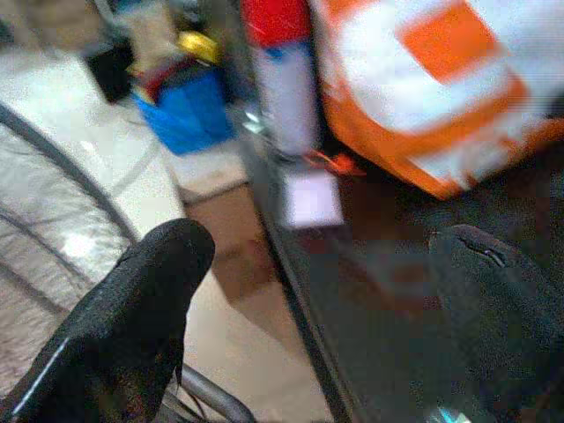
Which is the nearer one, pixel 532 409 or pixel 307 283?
pixel 532 409

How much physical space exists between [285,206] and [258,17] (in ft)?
0.707

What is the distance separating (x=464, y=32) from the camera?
28.1 cm

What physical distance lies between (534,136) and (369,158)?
0.550ft

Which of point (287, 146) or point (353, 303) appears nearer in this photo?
point (353, 303)

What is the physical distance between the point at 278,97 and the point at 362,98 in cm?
12.4

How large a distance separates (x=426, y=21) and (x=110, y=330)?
31.1 cm

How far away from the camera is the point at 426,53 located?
0.959 feet

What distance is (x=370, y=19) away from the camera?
29.5cm

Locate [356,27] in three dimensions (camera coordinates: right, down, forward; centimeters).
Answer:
(6.2, -16.0, 30.8)

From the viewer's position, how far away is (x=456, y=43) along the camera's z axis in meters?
0.286

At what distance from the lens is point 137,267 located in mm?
72

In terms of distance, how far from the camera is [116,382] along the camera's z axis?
6.2cm

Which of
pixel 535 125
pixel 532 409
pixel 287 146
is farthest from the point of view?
pixel 287 146

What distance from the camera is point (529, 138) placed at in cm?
36.7

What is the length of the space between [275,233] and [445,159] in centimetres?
21.0

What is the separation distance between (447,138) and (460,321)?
302mm

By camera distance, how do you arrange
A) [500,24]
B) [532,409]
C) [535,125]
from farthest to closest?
[535,125], [500,24], [532,409]

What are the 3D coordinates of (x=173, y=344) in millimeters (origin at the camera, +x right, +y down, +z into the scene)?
(-24, 29, 77)

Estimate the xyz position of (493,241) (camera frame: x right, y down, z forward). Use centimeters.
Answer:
(4.7, 0.7, 8.0)

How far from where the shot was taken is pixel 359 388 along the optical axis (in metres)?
0.284

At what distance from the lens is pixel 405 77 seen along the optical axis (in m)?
0.307
